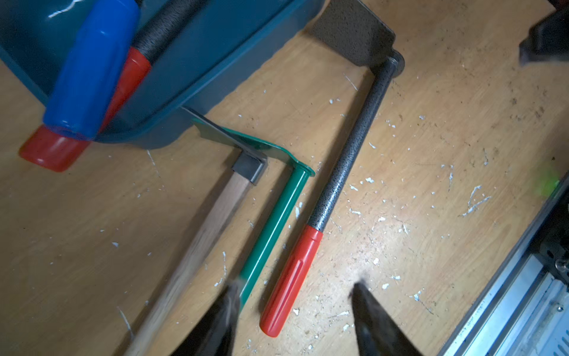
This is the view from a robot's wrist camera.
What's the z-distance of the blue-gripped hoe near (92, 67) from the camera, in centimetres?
Looks like 13.8 cm.
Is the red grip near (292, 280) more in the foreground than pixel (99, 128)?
no
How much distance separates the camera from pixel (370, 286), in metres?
Approximately 0.247 m.
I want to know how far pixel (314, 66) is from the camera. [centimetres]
28.3 cm from the camera.
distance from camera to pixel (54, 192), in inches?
It's about 8.9 in away.
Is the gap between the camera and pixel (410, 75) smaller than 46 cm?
yes
